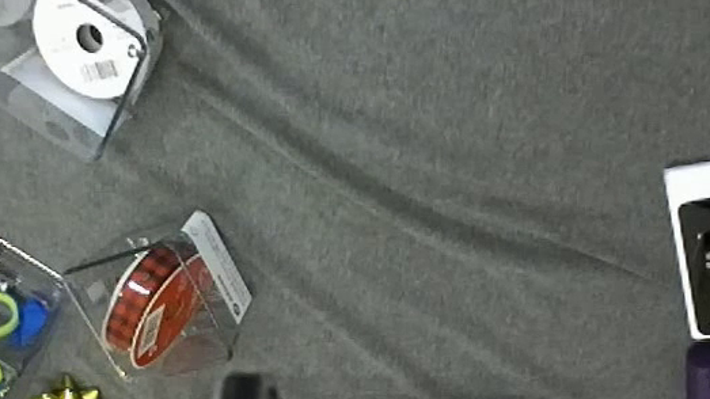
* **the spot at pixel 160,216 range from camera:** 76.7 cm
* **further back: the spot at pixel 59,262 or the spot at pixel 125,304:** The spot at pixel 59,262
* **estimated depth of the spot at pixel 448,288:** 72.5 cm
* **the spot at pixel 687,372 camera depth:** 67.5 cm
* **depth to the spot at pixel 455,212:** 69.8 cm
* **estimated depth of the spot at pixel 547,38:** 62.9 cm
